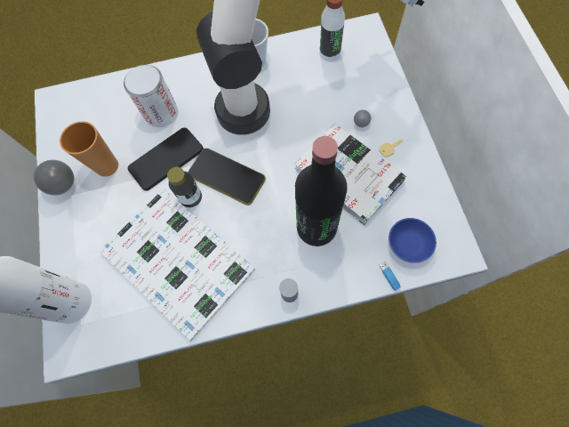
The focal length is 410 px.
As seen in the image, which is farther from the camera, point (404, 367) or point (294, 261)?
point (404, 367)

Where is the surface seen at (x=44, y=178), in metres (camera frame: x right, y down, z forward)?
(-0.442, -0.065, 0.752)

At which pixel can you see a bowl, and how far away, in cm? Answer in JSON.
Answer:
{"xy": [412, 240], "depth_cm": 74.4}

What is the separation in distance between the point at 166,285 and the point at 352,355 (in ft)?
3.135

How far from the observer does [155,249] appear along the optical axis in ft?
2.467

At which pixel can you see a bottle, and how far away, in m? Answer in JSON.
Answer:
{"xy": [184, 187], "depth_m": 0.718}

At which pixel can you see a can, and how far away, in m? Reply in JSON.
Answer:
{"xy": [151, 95], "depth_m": 0.759}

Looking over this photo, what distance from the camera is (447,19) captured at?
0.794 m

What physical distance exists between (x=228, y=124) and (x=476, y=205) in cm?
54.1

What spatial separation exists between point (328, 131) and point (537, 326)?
1.215 m

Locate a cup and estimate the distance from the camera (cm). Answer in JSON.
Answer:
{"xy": [94, 154], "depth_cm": 73.5}

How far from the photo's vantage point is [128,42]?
6.627 ft

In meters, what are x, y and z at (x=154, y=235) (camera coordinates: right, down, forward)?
(-0.243, 0.041, 0.761)

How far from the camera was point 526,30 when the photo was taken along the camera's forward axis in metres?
0.611

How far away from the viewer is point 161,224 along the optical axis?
0.768 meters

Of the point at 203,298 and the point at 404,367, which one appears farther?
the point at 404,367

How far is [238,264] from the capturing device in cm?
73.5

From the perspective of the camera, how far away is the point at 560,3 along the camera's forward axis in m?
1.990

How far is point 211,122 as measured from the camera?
2.803 ft

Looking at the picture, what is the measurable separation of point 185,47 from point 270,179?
1.476m

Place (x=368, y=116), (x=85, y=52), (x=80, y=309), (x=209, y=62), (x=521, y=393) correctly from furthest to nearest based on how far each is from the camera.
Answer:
(x=85, y=52) → (x=521, y=393) → (x=368, y=116) → (x=80, y=309) → (x=209, y=62)
